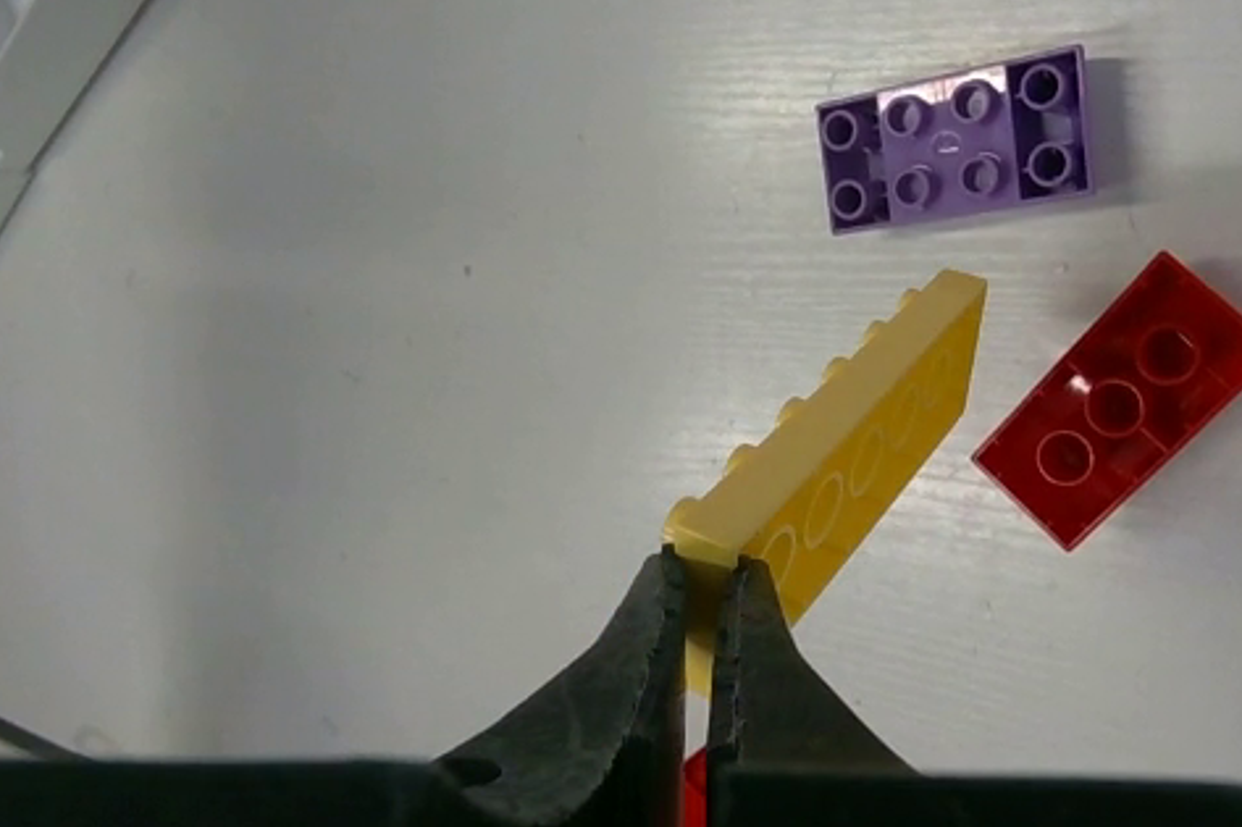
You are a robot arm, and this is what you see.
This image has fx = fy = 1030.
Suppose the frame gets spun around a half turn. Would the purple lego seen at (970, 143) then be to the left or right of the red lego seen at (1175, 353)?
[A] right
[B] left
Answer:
A
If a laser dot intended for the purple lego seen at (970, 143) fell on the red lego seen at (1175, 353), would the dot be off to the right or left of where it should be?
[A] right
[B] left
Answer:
A
